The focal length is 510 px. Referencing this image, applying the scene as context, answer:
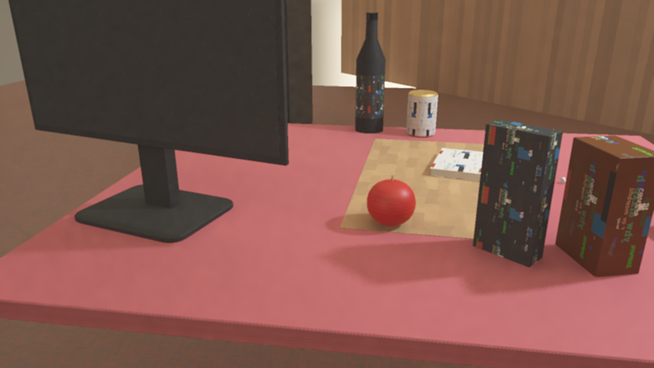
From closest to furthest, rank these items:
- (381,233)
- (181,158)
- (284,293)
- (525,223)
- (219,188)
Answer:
1. (284,293)
2. (525,223)
3. (381,233)
4. (219,188)
5. (181,158)

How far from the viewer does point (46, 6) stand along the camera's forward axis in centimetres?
81.7

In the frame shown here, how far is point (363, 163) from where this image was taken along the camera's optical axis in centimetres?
111.7

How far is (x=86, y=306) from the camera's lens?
2.020 feet

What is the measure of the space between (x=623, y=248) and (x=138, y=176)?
0.862 meters

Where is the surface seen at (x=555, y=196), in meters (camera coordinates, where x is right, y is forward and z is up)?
(0.419, 0.940, -0.022)

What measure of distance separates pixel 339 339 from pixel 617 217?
0.381m

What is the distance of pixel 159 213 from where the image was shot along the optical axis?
2.777 ft

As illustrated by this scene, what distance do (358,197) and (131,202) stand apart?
15.67 inches

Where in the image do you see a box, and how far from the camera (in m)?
[607,204], 0.642 m

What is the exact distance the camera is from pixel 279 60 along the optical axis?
2.236ft

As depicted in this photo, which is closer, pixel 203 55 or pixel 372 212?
pixel 203 55

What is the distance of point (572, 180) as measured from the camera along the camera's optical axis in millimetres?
711

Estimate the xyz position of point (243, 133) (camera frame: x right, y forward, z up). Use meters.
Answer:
(-0.121, 0.743, 0.072)

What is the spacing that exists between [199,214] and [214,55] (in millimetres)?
265

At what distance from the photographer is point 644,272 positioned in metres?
0.686

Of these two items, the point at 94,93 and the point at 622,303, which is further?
the point at 94,93

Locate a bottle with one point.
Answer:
(370,81)

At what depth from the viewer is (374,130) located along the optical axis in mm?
1349

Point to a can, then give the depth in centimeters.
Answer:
(422,113), 128.7 centimeters
